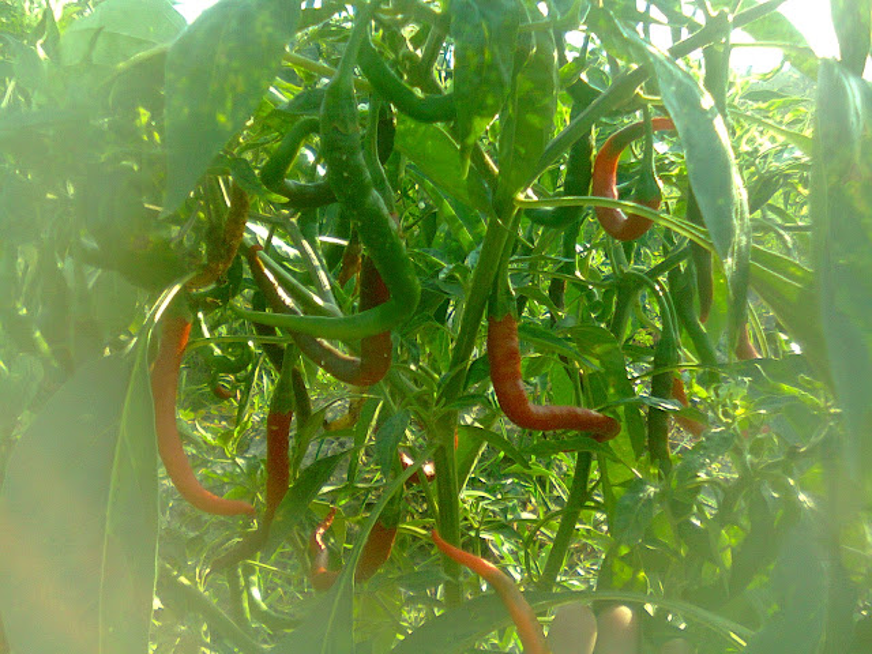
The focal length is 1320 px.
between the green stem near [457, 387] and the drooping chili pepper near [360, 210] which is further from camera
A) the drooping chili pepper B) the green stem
B

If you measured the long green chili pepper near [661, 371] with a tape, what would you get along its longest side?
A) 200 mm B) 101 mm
B

